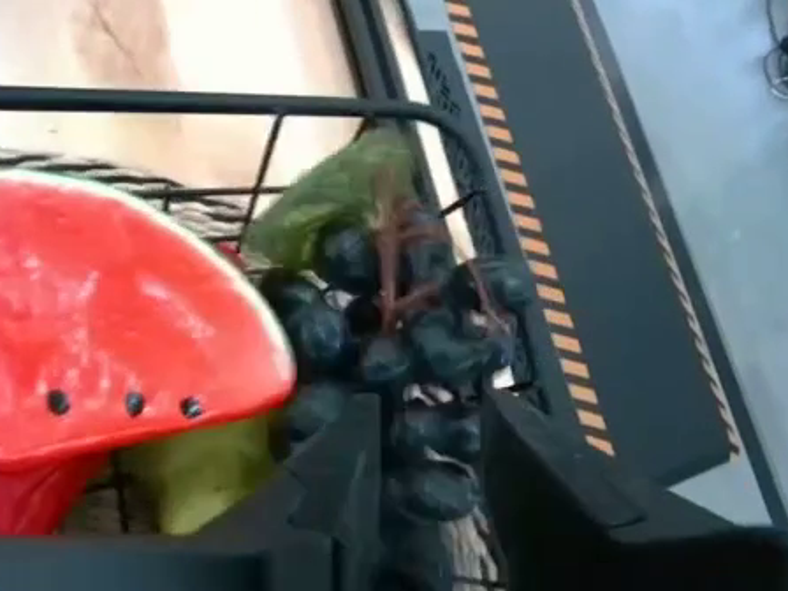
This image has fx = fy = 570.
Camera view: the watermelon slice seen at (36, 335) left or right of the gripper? left
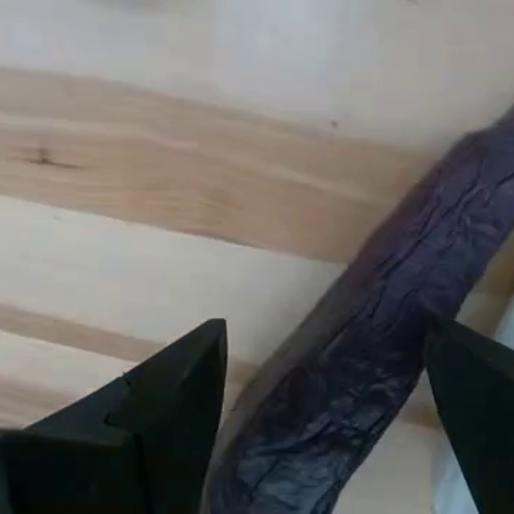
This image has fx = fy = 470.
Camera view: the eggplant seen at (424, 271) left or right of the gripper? right
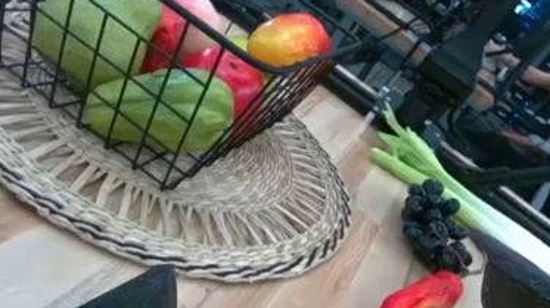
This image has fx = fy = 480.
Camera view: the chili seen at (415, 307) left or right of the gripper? right
